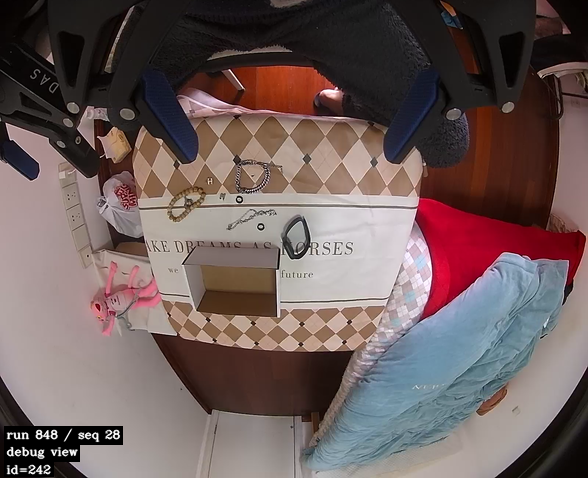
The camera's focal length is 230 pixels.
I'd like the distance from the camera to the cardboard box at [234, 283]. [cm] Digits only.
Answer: 47.0
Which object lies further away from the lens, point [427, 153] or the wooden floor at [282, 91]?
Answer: wooden floor at [282, 91]
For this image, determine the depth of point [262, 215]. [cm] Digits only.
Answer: 41.0
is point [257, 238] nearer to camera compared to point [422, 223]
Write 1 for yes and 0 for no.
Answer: 1
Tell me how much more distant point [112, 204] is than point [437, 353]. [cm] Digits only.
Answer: 26.8
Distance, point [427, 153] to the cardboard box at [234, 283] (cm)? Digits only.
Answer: 47.3
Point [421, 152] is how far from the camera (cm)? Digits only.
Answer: 35.7
